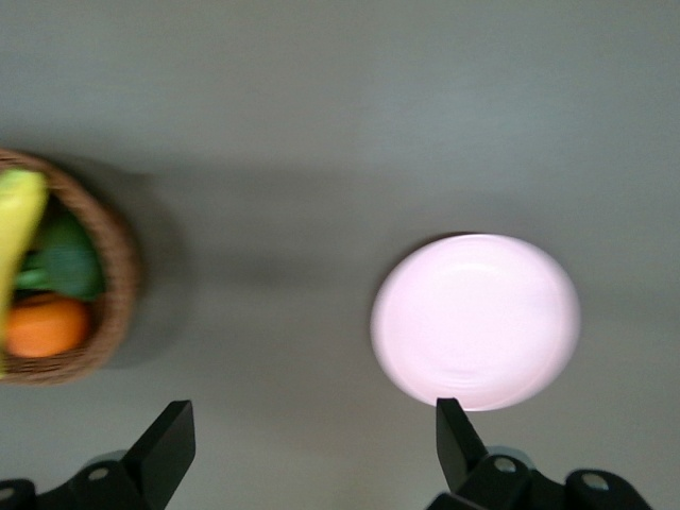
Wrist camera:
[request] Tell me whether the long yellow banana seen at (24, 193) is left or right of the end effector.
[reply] Left
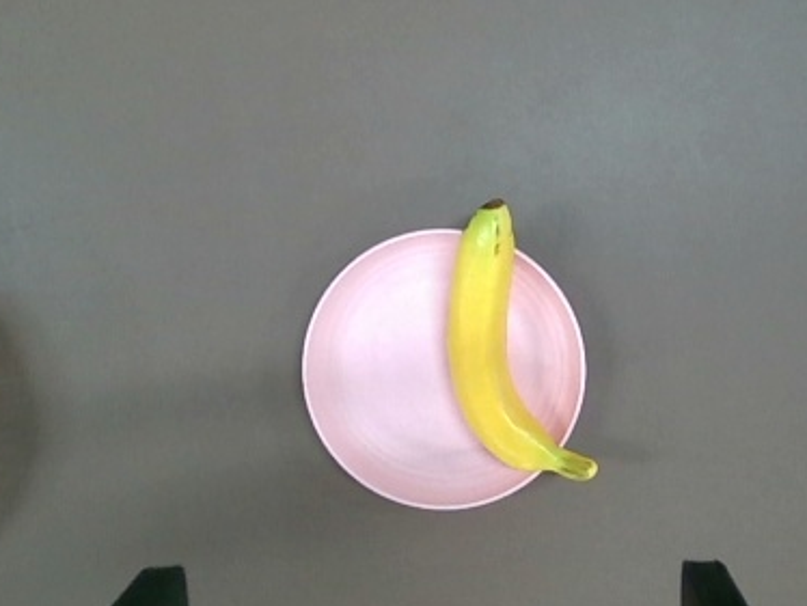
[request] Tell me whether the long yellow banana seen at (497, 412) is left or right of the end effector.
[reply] Right
